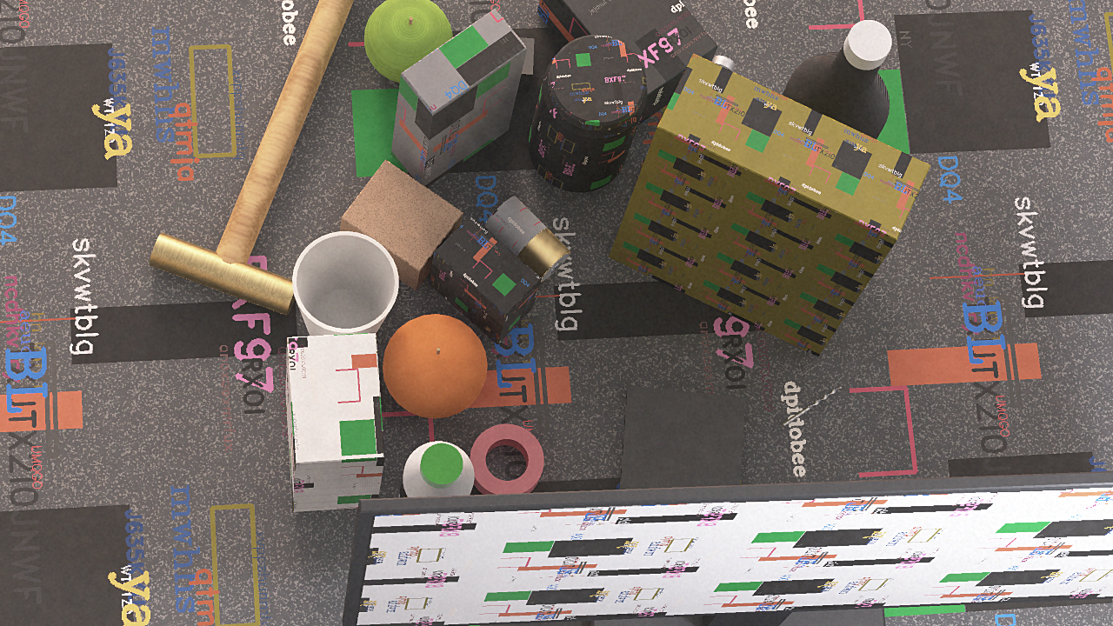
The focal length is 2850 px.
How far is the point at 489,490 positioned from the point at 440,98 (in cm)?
29.6

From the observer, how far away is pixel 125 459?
6.906 ft

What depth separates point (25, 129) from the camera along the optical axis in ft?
7.125

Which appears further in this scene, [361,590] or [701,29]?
[701,29]

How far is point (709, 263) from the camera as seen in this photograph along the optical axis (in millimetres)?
2103

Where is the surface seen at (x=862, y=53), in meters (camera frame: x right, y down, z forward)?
(0.207, -0.176, 1.929)

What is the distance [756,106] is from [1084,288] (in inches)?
16.53

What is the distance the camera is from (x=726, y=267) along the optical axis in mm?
2095

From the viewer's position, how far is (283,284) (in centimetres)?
212.9

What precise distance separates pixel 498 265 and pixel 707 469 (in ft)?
0.732

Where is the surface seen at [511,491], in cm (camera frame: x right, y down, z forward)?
(-3.3, 13.2, 210.7)

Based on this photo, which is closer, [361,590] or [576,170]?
[361,590]

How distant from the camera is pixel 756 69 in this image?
88.39 inches

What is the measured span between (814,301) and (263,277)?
0.411 metres

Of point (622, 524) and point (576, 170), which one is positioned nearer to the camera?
point (622, 524)

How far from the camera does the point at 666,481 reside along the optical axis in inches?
84.06

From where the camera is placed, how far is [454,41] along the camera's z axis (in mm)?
2043
